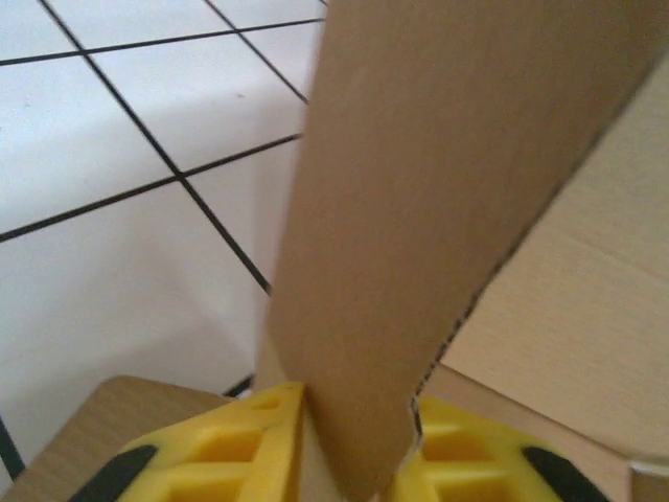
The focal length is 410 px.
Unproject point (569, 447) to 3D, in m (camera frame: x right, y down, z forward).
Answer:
(0.100, 0.082, 0.173)

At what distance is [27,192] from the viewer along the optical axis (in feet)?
0.556

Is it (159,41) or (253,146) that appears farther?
(159,41)

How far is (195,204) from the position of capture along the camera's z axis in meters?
0.192

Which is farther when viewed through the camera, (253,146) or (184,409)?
(253,146)

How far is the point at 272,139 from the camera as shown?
0.761 feet

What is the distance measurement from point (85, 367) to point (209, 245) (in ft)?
0.220

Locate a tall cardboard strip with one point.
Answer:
[418,209]

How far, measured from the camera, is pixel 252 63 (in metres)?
0.266

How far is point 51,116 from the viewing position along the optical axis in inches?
7.65

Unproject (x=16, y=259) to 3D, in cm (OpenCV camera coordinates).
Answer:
(-11.9, 0.2, 15.3)

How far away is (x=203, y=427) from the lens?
0.071 m

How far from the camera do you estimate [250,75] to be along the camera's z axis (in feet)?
0.845

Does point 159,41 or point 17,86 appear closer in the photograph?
point 17,86

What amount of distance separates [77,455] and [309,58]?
266mm

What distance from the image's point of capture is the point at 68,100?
7.97 inches

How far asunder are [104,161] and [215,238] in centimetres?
6.5
